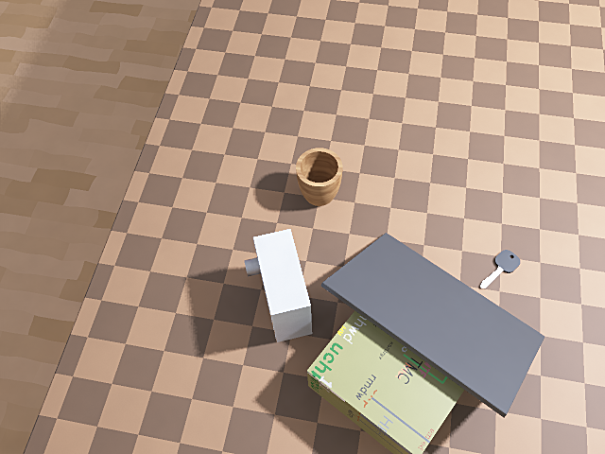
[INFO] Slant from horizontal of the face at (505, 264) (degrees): 1
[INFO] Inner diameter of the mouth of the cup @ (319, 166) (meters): 0.04
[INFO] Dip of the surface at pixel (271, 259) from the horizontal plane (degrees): 0
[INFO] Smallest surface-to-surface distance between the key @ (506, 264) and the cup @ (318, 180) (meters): 0.17
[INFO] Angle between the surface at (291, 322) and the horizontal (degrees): 90
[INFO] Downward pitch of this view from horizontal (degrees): 61
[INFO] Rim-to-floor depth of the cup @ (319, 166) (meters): 0.05
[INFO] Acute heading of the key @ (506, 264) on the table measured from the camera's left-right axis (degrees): 43
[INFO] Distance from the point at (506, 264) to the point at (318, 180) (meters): 0.21
